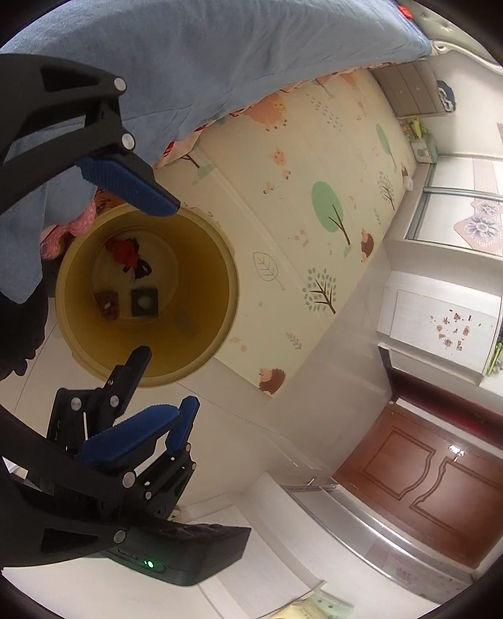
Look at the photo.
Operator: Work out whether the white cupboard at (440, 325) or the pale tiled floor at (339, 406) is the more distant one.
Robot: pale tiled floor
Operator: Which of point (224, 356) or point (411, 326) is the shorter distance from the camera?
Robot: point (224, 356)
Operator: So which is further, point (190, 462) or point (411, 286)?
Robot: point (411, 286)
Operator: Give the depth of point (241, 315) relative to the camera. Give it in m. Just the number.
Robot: 0.720
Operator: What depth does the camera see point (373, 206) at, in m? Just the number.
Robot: 0.950
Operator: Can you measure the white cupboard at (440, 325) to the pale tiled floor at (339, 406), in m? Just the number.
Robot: 0.756
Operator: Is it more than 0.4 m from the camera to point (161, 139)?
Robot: nope
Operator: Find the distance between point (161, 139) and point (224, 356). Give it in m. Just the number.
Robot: 0.625
